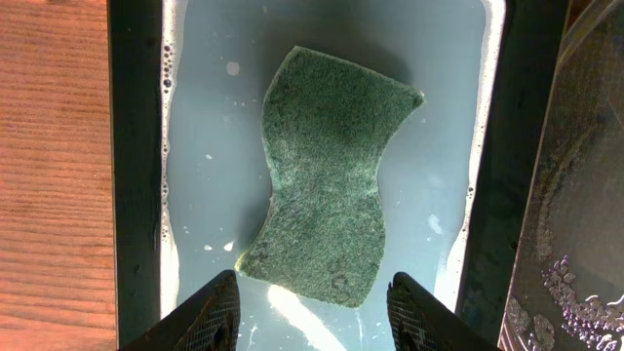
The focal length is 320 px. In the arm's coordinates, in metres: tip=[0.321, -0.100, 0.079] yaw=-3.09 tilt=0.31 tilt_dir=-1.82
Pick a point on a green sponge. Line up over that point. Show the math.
Green sponge: pixel (326, 185)
Going straight down, the gripper lands at: (301, 226)
Error right in the image ~ 0.012 m
Error up in the image ~ 0.019 m
Image right, in the arm's axes = (cos(yaw), sin(yaw)) = (cos(-3.09), sin(-3.09)) = (-0.999, -0.052)
Image up, in the arm's axes = (-sin(yaw), cos(yaw)) = (0.052, -0.999)
Move = error right * image right + error up * image up = 0.012 * (-0.999, -0.052) + 0.019 * (0.052, -0.999) = (-0.011, -0.020) m
Target = tip + move = (0.321, -0.100) + (-0.011, -0.020) = (0.310, -0.120) m
Length of the move = sqrt((-0.011)**2 + (-0.020)**2) = 0.023 m
Already lined up (within 0.02 m)? 0.023 >= 0.02, so no
